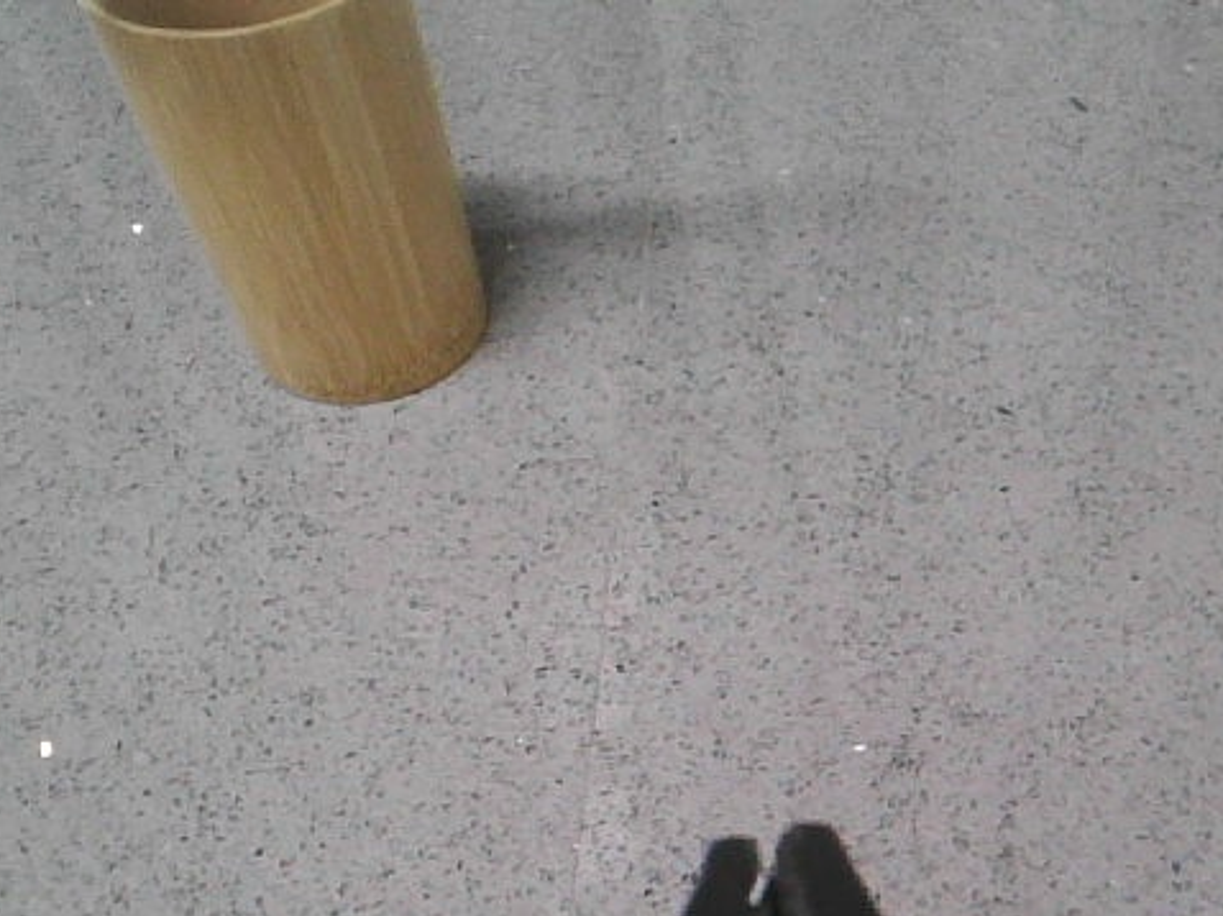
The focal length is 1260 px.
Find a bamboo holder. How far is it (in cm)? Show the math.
Position in the image: (292, 121)
Edges: (192, 222), (437, 105)
Apparent size = √((437 − 192)² + (222 − 105)²) = 272 px
Actual size ≈ 7.7 cm
Depth = focal length × actual size ÷ apparent size = 1260 × 7.7 ÷ 272 = 35.7 cm
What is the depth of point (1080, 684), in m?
0.34
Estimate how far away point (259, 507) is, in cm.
38.9
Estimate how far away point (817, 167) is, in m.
0.49
